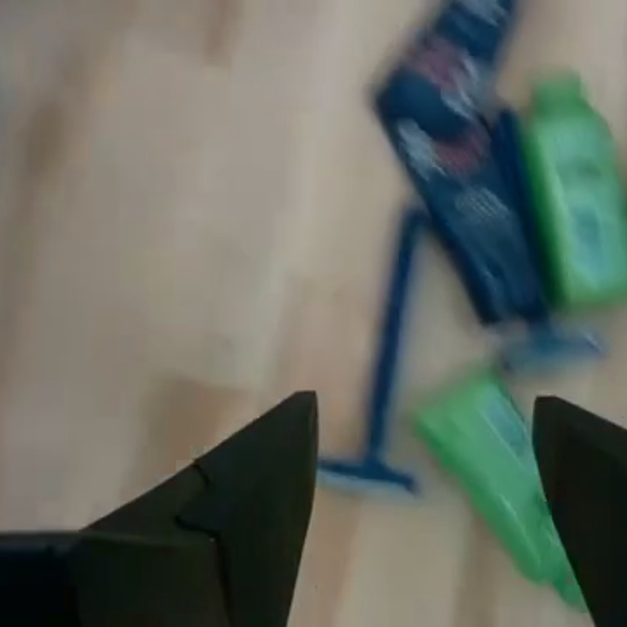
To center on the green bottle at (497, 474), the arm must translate right.
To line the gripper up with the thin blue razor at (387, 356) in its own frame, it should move 6 mm to the left and 36 mm down.
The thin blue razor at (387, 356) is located 119 mm from the end effector's fingertips.
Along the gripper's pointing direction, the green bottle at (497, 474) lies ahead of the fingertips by 76 mm.
